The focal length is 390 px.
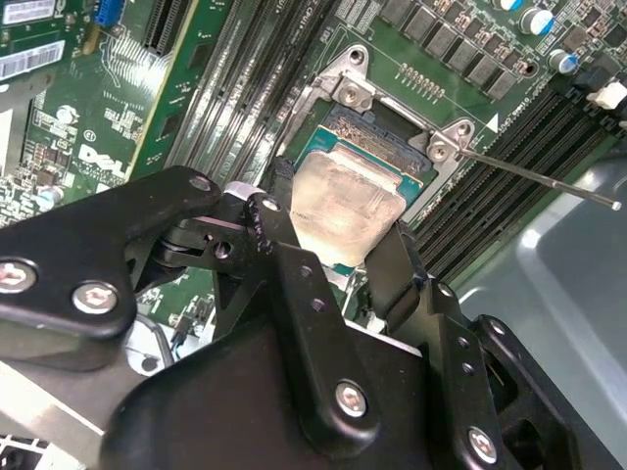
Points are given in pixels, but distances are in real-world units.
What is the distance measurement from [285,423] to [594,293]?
152mm

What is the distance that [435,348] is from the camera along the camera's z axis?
0.09 meters

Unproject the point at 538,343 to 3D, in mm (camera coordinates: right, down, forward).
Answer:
(96, 47, 164)

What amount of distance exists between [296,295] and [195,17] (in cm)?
9.4

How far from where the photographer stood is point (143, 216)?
0.272 ft

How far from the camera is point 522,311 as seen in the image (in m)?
0.18

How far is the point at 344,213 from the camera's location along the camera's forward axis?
145 millimetres

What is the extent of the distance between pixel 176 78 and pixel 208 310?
142 mm

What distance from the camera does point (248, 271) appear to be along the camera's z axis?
0.327 ft

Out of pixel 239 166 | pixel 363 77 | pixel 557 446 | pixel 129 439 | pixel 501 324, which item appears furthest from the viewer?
pixel 239 166

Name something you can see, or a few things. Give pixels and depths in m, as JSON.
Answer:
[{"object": "thin metal lever rod", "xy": [539, 176], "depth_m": 0.126}]

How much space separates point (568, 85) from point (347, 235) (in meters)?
0.10

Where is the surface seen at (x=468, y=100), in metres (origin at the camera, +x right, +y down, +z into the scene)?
(0.065, -0.055, 0.159)

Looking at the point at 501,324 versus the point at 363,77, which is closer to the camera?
the point at 501,324

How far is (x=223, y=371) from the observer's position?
0.06m

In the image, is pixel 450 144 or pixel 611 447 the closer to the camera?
pixel 611 447

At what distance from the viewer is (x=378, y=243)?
0.15 m

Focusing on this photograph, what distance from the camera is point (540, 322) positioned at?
0.551 feet
